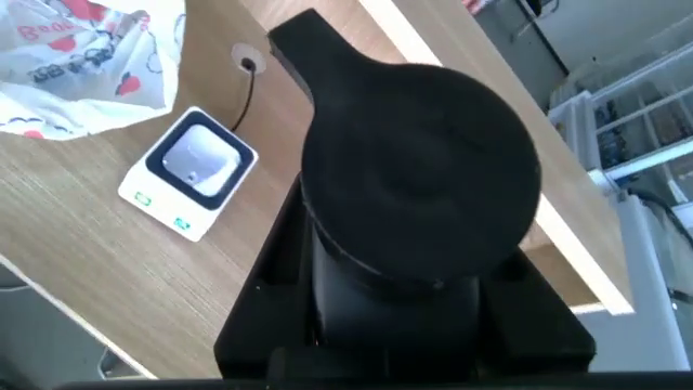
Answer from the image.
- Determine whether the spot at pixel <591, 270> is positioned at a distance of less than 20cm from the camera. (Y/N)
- N
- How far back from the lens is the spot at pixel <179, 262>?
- 38cm
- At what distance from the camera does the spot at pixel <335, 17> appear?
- 53cm
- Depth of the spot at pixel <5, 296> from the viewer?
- 78cm
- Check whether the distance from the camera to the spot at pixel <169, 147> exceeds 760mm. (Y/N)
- N
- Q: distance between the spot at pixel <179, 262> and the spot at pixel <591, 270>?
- 47cm
